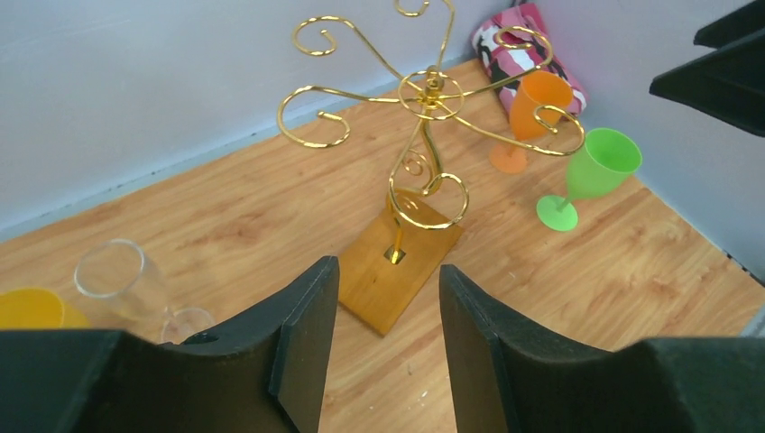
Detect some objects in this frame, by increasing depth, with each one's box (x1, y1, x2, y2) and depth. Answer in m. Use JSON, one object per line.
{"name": "green plastic goblet", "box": [537, 128, 642, 232], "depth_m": 0.569}
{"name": "orange plastic goblet", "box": [490, 70, 573, 174], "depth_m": 0.615}
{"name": "pink patterned fabric bag", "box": [472, 4, 587, 115], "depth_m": 0.802}

